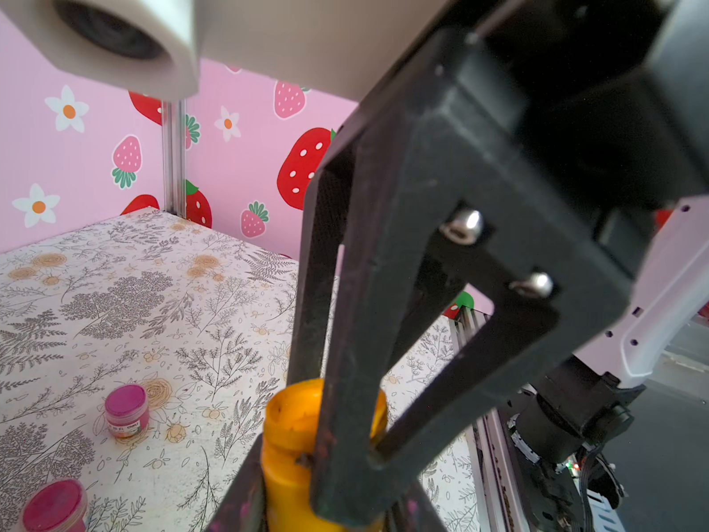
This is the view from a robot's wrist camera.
Can you see whether the spot at pixel (107,113) or the spot at pixel (495,262) is farther from the camera? -> The spot at pixel (107,113).
Distance from the spot at pixel (243,265) to the spot at pixel (91,431), in centimetres? -> 32.8 centimetres.
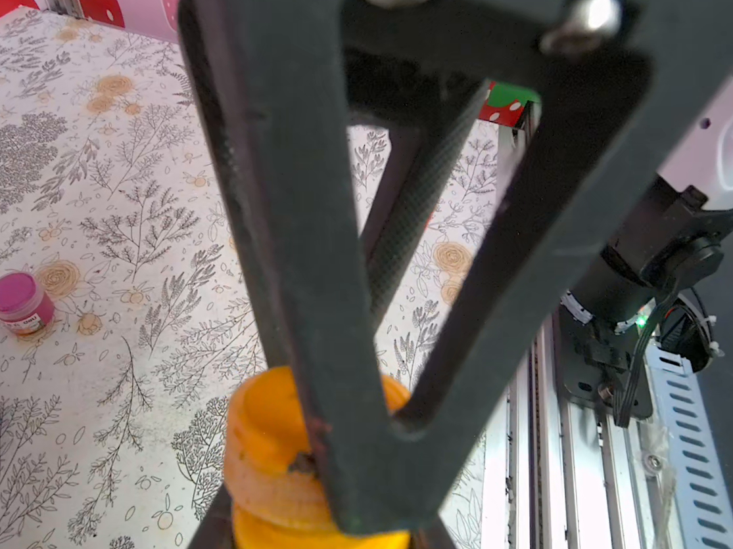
Can you see whether the spot at pixel (97,49) or the spot at pixel (144,354) is farther from the camera? -> The spot at pixel (97,49).
Distance from the spot at pixel (619,347) to the spot at pixel (99,258), in centimetres? -> 44.1 centimetres.
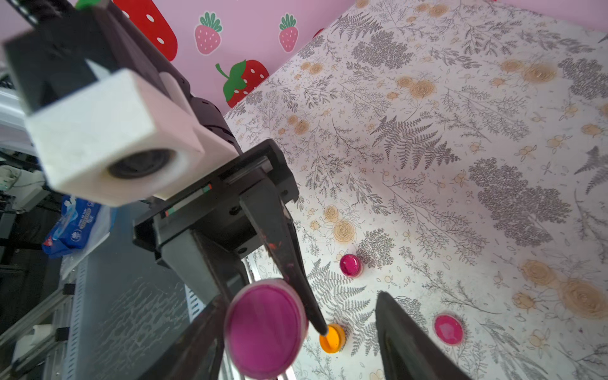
Can you see whether the spot at pixel (375,330) or the spot at pixel (331,267) is farther from the camera? -> The spot at pixel (331,267).
Distance from the spot at pixel (331,267) to the spot at pixel (375,330), in centimetres? -> 30.0 centimetres.
